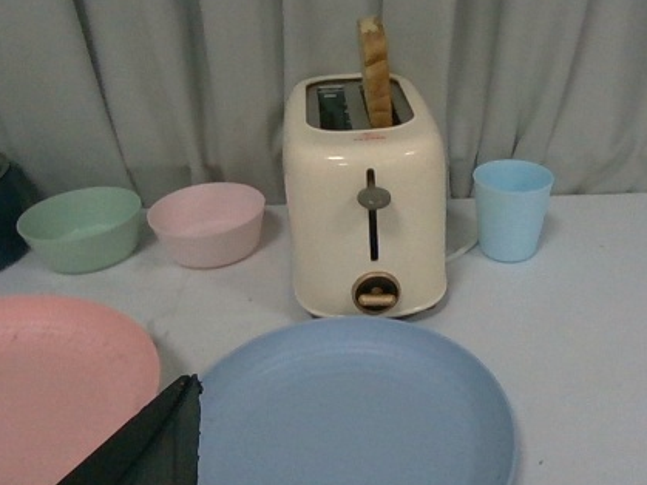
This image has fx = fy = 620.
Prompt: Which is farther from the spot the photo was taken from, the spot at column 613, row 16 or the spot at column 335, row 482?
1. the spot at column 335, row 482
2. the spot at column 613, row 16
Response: 2

